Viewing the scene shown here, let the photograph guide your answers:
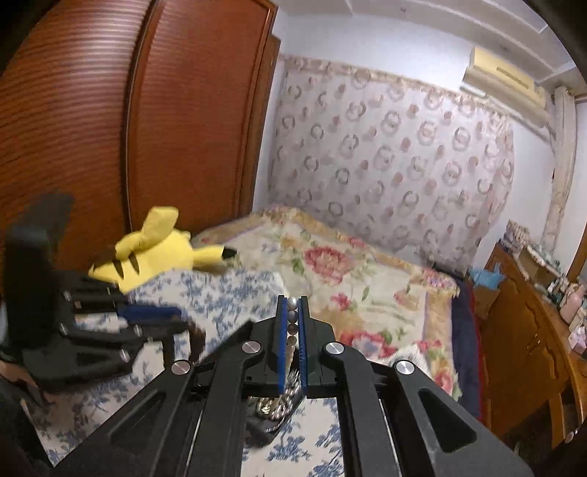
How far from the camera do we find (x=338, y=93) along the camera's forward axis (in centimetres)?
167.0

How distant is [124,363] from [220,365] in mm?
96

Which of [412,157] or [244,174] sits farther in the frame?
[412,157]

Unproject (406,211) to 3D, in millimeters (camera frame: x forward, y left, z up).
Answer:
(1803, -1008, 317)

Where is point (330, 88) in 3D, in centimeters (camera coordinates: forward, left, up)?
(167.6, -34.2, 144.5)

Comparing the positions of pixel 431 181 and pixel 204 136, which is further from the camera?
pixel 431 181

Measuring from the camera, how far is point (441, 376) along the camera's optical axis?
569mm

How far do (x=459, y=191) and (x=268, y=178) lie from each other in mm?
1889

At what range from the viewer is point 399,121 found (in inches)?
60.60

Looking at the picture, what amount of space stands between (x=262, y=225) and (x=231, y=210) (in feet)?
0.811

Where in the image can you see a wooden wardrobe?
(109, 128)

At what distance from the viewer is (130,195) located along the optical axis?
707mm

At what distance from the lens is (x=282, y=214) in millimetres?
1418

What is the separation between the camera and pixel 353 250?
1.285 metres

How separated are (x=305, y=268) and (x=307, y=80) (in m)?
1.809

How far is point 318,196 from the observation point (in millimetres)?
2140

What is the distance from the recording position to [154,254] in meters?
0.621

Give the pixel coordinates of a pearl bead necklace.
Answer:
(291, 332)

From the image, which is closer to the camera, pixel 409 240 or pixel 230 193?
pixel 230 193
